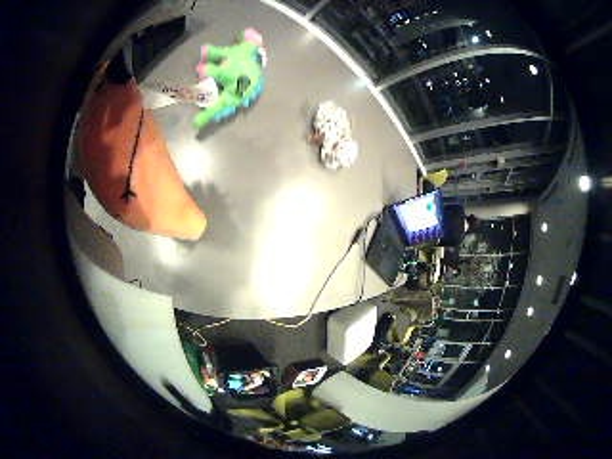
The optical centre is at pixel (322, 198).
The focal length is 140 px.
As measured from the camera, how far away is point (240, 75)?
0.592 ft

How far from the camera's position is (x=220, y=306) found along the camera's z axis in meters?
0.18

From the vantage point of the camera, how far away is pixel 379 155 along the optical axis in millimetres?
609

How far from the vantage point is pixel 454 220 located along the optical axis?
101.2 cm

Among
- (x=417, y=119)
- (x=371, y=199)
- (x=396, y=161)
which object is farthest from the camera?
(x=417, y=119)

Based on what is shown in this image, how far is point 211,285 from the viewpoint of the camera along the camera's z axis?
0.18 metres

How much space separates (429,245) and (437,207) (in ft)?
2.81

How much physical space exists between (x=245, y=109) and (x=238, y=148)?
89 millimetres

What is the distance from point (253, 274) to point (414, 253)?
2.834 feet

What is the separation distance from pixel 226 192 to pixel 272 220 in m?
0.10

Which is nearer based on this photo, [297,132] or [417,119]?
[297,132]

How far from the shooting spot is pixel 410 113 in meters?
2.19

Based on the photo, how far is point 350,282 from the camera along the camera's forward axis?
1.372 feet

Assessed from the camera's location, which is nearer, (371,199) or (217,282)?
(217,282)

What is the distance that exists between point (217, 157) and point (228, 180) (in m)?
0.05

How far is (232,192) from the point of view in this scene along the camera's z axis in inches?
9.06

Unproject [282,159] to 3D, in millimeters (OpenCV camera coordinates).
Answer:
(-93, -72, 302)

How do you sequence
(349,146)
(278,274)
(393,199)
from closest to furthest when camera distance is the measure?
(278,274)
(349,146)
(393,199)

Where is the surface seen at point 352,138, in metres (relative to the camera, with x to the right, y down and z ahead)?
(0.099, -0.191, 0.484)

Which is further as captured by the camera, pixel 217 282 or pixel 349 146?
pixel 349 146

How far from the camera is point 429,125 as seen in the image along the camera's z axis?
2082mm

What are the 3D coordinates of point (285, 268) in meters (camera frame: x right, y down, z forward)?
(-0.085, 0.165, 0.283)

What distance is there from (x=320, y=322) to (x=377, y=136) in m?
1.61
